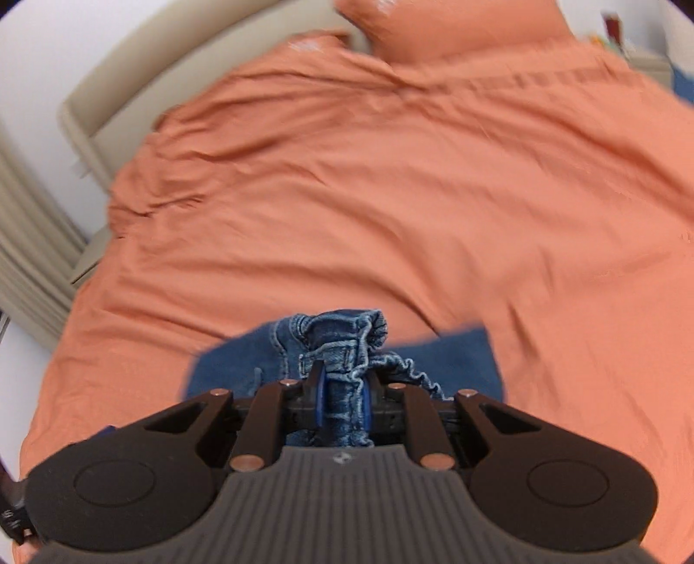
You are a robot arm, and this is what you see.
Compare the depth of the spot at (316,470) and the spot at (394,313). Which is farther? The spot at (394,313).
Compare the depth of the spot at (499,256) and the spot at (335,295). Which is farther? The spot at (335,295).
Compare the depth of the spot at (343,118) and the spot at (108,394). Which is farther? The spot at (343,118).
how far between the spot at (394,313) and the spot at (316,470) 26.3 cm.
